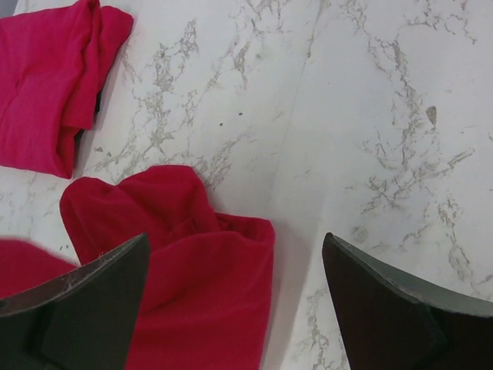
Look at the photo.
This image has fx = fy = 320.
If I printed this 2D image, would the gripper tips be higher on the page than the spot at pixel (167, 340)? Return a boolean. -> true
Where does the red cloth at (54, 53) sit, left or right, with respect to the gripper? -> left
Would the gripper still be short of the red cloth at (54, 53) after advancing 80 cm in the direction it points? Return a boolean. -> false
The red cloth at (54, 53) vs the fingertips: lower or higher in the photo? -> higher
